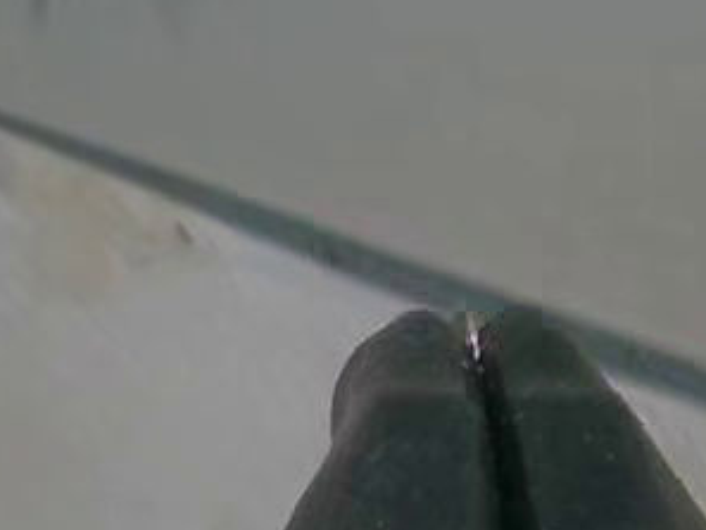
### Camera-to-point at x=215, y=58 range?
0.257 m

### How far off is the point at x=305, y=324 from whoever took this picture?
0.267 m

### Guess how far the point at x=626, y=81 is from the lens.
0.197 m

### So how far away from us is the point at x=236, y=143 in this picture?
0.262 m

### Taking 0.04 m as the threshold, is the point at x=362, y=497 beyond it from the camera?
yep

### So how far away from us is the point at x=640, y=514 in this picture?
0.064 m

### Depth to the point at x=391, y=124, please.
0.232 m

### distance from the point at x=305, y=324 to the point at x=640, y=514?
0.206 m

